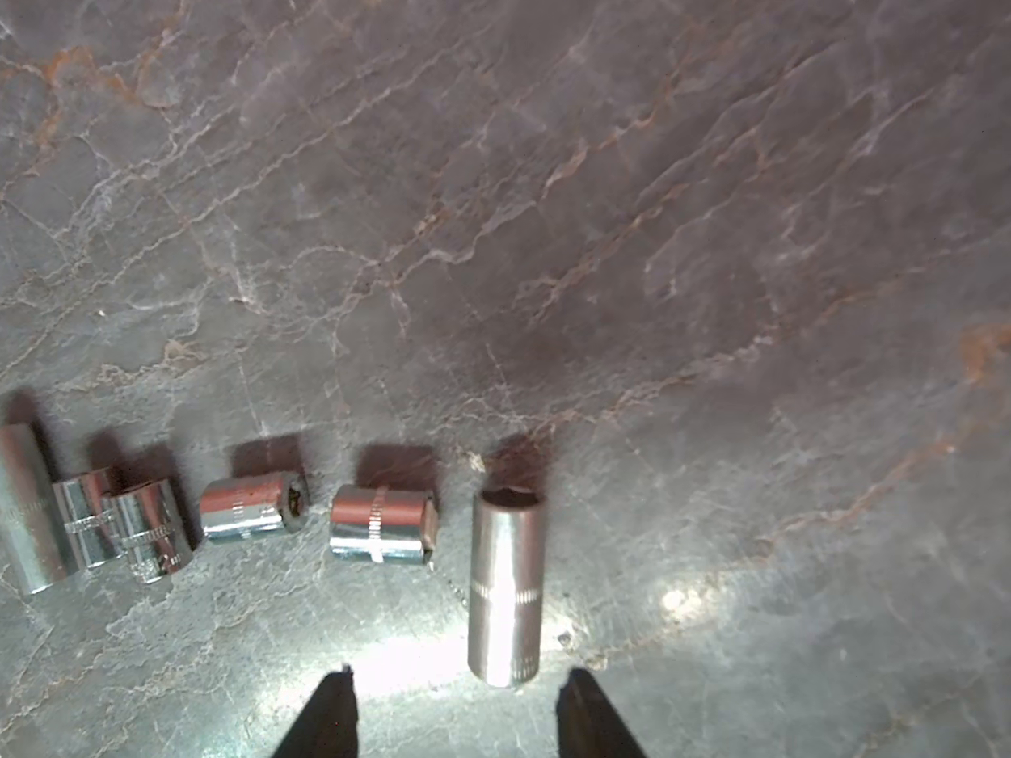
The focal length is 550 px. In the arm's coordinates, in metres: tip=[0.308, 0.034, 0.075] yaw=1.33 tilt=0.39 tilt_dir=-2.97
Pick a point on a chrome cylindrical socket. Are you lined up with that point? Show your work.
Chrome cylindrical socket: at (510, 511)
Going straight down, the gripper lands at: (482, 588)
Error right in the image ~ 0.007 m
Error up in the image ~ 0.019 m
Image right, in the arm's axes = (cos(yaw), sin(yaw)) = (cos(1.33), sin(1.33)) = (0.238, 0.971)
Image up, in the arm's axes = (-sin(yaw), cos(yaw)) = (-0.971, 0.238)
Move = error right * image right + error up * image up = 0.007 * (0.238, 0.971) + 0.019 * (-0.971, 0.238) = (-0.017, 0.011) m
Target = tip + move = (0.308, 0.034) + (-0.017, 0.011) = (0.291, 0.045) m
Distance to move = sqrt((-0.017)**2 + 0.011**2) = 0.02025 m
Lined up (within 0.02 m)? 0.02025 >= 0.02, so no
